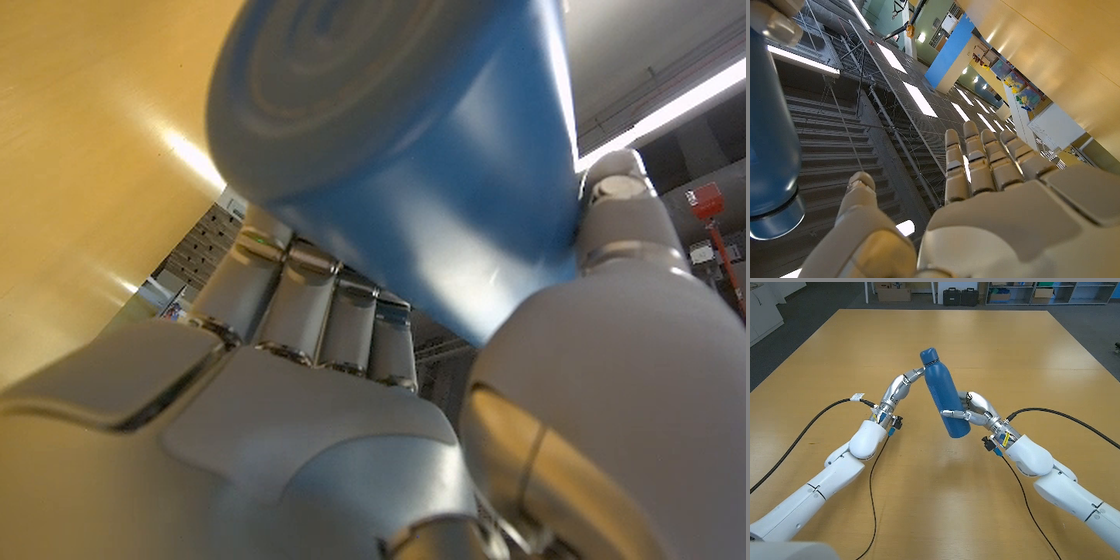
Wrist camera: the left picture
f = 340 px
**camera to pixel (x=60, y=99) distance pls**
around 30.6 centimeters

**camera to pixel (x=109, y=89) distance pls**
around 35.6 centimeters

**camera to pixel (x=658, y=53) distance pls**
around 314.6 centimeters

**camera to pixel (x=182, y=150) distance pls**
around 67.8 centimeters

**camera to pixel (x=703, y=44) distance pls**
around 298.2 centimeters

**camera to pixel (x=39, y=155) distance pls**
around 32.9 centimeters

